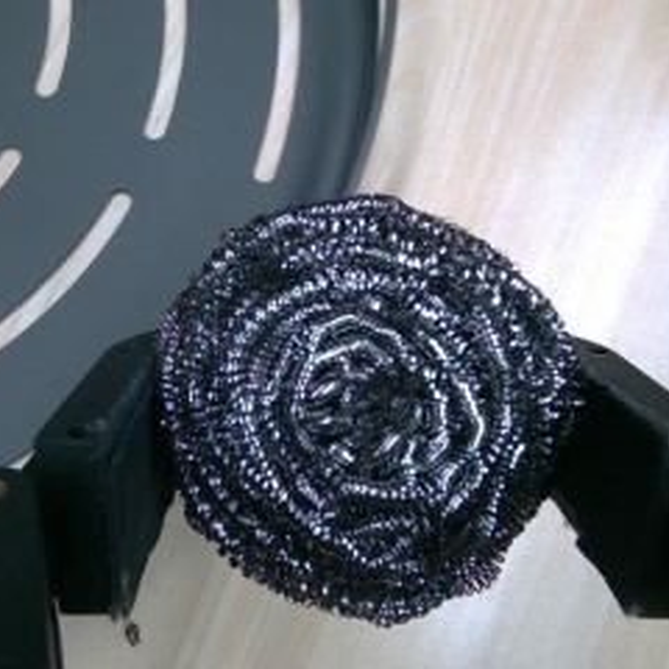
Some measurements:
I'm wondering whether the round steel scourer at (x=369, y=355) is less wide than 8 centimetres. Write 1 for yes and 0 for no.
1
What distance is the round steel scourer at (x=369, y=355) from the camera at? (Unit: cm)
It's roughly 7.8 centimetres from the lens.
